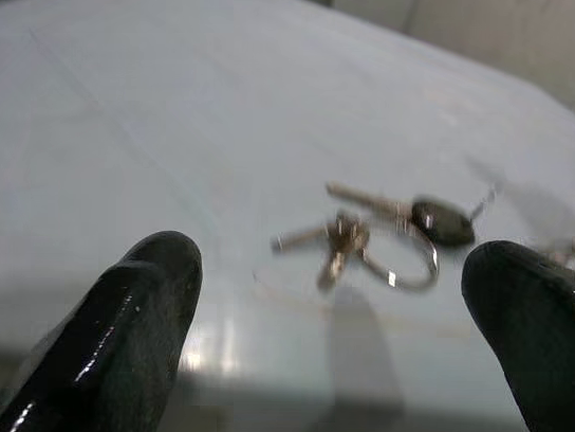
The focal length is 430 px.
> For this image, determine the depth of the black-headed key at pixel (x=443, y=222). Use cm. A rough figure will do. Digits only.
21
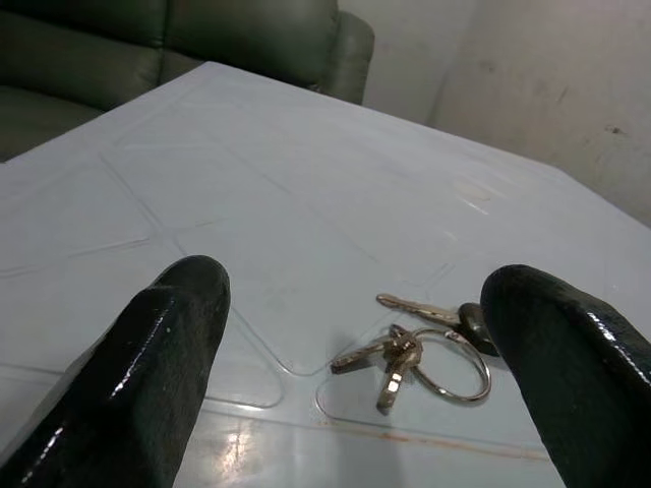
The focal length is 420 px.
> For this image, determine the depth of the keys at pixel (x=427, y=352). Use cm. A rough figure will do. Digits only.
20
